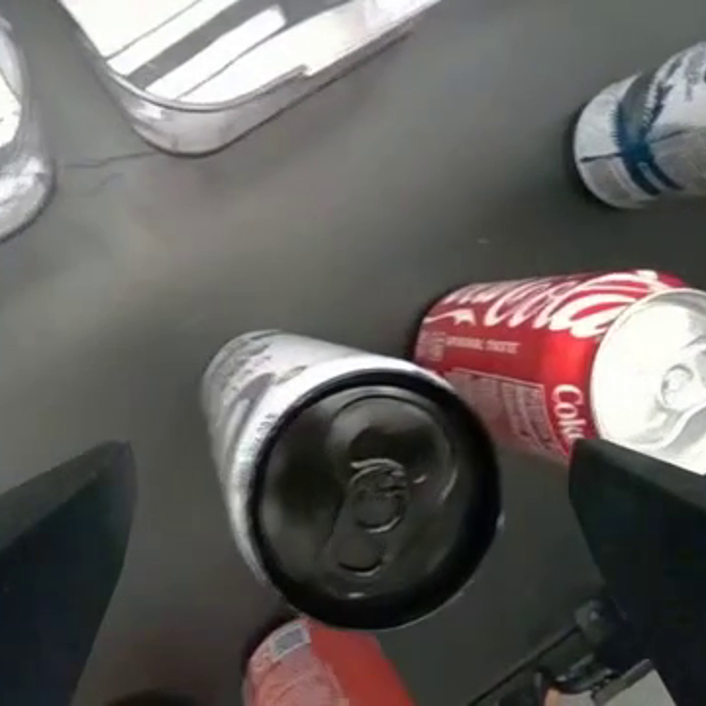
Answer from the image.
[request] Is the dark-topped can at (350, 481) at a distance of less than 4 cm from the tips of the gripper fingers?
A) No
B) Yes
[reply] B
